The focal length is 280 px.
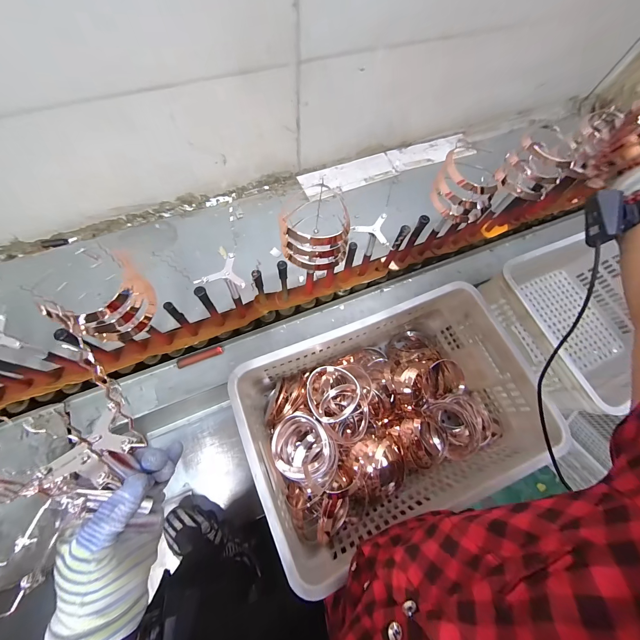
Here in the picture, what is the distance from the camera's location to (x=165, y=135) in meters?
0.59

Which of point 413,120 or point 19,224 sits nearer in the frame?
point 19,224

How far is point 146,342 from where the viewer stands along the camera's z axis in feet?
1.92

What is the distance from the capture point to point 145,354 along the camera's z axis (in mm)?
568

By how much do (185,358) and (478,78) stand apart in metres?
1.18

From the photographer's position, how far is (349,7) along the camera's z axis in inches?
21.11

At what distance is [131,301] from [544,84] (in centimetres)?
138.6

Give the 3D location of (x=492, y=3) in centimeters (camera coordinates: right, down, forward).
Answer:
(58.7, -107.4, 93.5)

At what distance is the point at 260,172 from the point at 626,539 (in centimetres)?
87.1

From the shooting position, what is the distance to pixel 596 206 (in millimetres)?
360

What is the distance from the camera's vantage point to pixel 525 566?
0.20 meters

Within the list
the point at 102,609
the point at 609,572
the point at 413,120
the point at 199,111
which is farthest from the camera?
the point at 413,120

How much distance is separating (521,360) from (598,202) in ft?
0.95

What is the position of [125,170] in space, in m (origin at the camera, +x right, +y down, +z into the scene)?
(-0.446, -0.344, 0.633)

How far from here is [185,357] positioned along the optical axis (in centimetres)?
57.7

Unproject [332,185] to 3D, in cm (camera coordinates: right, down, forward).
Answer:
(3.5, -39.0, 79.6)

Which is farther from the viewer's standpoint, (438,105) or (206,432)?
(438,105)

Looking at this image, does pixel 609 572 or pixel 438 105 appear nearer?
pixel 609 572

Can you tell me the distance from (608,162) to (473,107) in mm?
719

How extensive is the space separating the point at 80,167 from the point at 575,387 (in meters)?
1.14

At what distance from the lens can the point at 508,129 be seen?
965 millimetres

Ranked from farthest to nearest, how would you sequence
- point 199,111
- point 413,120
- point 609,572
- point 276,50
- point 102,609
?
point 413,120 → point 199,111 → point 276,50 → point 102,609 → point 609,572

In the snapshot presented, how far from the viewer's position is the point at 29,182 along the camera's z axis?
0.60 m
